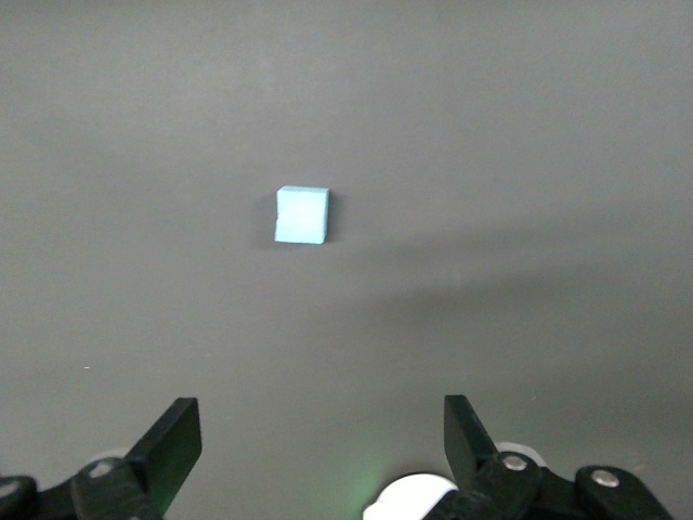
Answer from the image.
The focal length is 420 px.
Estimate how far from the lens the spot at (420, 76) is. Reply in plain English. Looking through the camera, the spot at (420, 76) is about 52.2 cm away.
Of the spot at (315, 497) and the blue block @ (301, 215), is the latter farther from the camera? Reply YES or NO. NO
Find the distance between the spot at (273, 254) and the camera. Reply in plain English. The depth of the spot at (273, 254) is 58.7 cm.
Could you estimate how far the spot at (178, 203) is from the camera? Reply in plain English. The spot at (178, 203) lies at roughly 56.6 cm from the camera.
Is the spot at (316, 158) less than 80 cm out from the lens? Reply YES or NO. YES
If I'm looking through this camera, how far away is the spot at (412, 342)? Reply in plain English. The spot at (412, 342) sits 62.6 cm from the camera.
